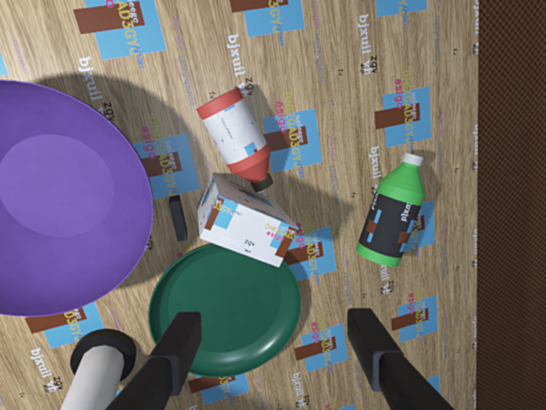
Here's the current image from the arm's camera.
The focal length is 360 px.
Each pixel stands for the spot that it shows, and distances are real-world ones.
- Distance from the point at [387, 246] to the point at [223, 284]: 257 mm
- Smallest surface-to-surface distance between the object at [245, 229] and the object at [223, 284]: 15 mm
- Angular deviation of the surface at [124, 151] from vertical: 37 deg
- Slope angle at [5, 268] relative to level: 54 deg
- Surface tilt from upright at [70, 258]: 45 deg
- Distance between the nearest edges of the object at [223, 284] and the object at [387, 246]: 104 mm
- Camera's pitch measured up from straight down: 20 deg
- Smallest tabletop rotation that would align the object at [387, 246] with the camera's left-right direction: 74 deg
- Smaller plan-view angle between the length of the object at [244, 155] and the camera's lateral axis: 63 deg
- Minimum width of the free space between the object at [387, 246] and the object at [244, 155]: 163 mm
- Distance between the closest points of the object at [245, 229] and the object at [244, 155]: 4 mm
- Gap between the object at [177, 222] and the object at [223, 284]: 19 mm
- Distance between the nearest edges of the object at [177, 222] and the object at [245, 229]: 21 mm
